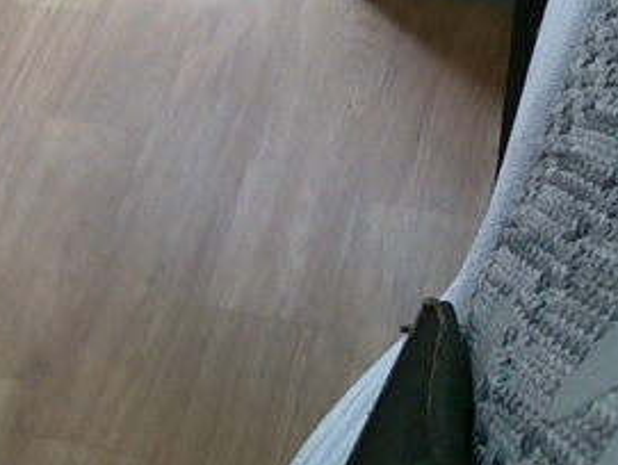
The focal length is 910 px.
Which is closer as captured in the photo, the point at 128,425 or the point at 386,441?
the point at 386,441

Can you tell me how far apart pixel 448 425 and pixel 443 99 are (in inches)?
30.68

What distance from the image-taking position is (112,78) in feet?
2.97

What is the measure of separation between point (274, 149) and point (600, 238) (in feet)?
2.52

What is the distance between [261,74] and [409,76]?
5.68 inches

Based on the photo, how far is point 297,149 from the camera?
0.84 m

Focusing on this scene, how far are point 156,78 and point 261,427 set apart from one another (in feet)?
1.19

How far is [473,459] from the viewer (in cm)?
7.9

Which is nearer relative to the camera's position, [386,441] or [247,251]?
[386,441]

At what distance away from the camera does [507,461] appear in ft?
0.24

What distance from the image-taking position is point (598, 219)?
0.08 metres

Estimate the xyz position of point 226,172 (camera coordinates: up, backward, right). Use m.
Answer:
(0.056, -0.838, -0.074)

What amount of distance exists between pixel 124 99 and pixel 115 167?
0.250ft

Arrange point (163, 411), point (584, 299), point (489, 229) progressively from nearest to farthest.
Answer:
point (584, 299)
point (489, 229)
point (163, 411)

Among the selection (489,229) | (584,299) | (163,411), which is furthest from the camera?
(163,411)

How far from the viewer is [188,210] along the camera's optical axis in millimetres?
828

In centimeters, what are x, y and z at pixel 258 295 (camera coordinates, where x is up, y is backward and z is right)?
(-5.1, -78.1, -4.1)

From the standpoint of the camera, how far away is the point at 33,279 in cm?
82.4

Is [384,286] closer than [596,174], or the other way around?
[596,174]

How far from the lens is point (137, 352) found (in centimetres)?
77.9

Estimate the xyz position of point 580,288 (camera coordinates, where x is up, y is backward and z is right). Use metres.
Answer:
(-0.005, -0.078, 0.023)

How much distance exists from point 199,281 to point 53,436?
0.17m

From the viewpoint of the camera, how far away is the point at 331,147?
83.3 cm
